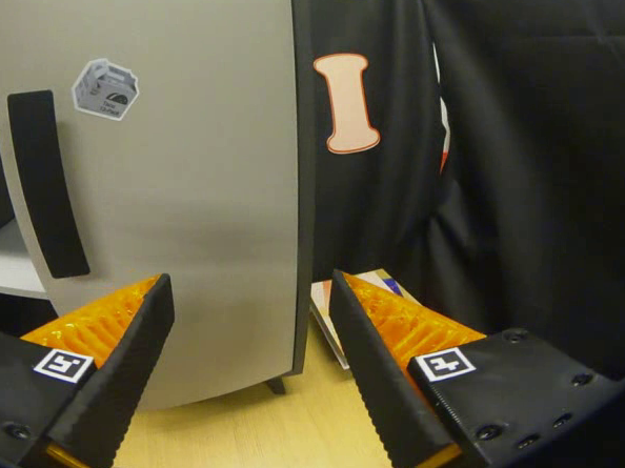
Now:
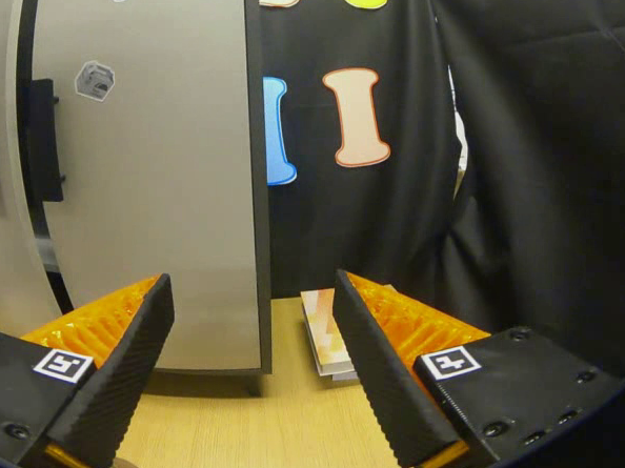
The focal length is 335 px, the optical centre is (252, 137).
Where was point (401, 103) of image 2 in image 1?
[389, 89]
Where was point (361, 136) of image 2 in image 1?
[352, 122]
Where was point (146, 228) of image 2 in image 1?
[186, 269]
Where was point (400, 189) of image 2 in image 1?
[387, 174]
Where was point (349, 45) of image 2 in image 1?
[339, 29]
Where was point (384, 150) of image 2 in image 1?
[374, 137]
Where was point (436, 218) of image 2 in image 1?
[422, 202]
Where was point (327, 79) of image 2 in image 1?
[318, 64]
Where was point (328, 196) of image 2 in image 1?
[317, 186]
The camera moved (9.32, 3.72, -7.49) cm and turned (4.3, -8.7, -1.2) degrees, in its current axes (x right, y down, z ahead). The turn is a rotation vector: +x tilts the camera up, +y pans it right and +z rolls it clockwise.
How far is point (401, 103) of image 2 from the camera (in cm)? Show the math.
In image 1: (389, 89)
Lens distortion: too large to triangulate
Estimated depth ≈ 98.0 cm
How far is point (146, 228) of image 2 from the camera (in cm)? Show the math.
In image 1: (186, 269)
Lens distortion: too large to triangulate
Estimated depth ≈ 33.6 cm
